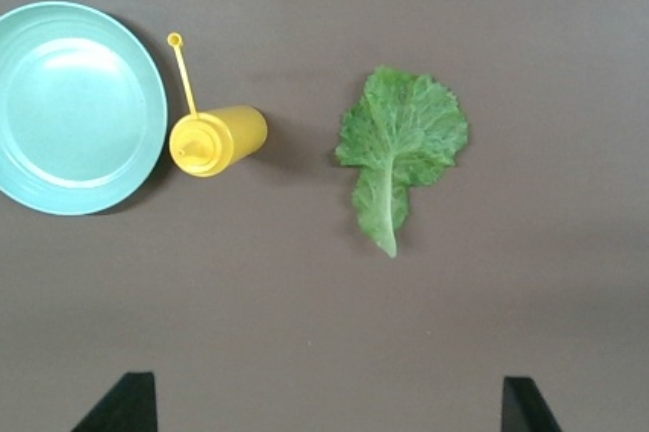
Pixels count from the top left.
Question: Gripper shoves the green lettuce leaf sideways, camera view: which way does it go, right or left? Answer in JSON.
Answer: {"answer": "right"}

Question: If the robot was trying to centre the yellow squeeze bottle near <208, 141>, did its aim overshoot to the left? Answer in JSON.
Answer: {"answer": "no"}

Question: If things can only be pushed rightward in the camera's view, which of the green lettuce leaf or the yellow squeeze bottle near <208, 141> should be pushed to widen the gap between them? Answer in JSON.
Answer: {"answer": "the green lettuce leaf"}

